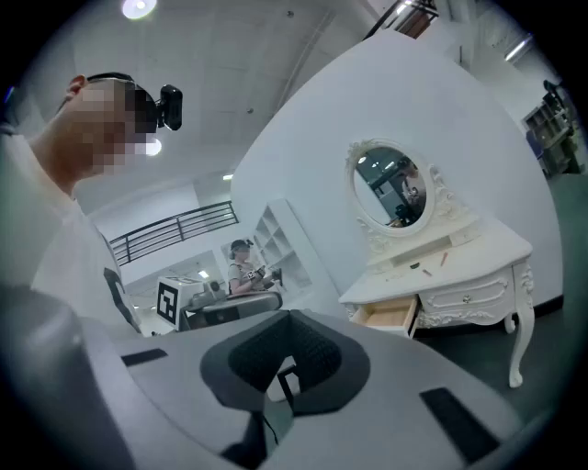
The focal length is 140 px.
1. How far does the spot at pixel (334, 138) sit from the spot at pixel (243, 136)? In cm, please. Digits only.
414.8
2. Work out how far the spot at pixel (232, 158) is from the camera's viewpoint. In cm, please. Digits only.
403.1
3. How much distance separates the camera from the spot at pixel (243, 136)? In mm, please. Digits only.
3638
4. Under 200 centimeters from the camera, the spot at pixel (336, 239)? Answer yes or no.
yes
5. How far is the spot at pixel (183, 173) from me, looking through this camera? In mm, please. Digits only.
3428
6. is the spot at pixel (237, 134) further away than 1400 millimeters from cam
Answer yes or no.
yes
